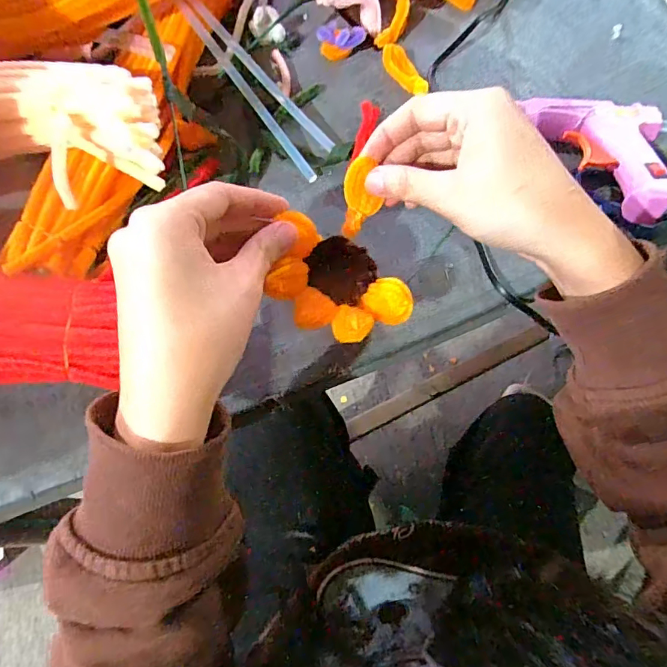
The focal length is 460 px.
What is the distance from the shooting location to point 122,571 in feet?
0.624

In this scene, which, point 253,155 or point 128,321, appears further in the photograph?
point 253,155

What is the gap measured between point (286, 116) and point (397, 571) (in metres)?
0.373

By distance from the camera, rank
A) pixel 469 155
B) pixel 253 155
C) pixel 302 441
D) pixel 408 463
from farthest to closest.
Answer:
pixel 408 463 → pixel 302 441 → pixel 253 155 → pixel 469 155

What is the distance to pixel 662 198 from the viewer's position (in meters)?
0.281

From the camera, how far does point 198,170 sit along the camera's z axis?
1.081ft

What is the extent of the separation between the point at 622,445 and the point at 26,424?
0.348 m

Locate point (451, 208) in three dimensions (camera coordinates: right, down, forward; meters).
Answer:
(0.062, -0.065, 0.240)

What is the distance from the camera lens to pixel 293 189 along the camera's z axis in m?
0.337

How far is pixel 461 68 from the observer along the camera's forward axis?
37.7 centimetres

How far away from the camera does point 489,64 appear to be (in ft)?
1.238

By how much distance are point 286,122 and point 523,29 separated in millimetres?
220

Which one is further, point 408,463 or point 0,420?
point 408,463

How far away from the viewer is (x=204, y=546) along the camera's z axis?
20.9 centimetres

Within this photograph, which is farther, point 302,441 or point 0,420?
point 302,441

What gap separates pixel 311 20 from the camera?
40.1 centimetres

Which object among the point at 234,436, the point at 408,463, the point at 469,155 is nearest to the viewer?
the point at 469,155

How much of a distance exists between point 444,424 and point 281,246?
2.845ft

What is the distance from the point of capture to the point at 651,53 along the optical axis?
1.193 feet

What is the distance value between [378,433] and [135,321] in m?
0.849

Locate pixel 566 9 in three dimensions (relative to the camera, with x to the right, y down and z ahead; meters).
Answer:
(0.197, -0.274, 0.388)

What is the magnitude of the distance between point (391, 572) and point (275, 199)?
1.001ft

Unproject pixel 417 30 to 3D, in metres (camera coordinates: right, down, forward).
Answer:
(0.072, -0.261, 0.395)
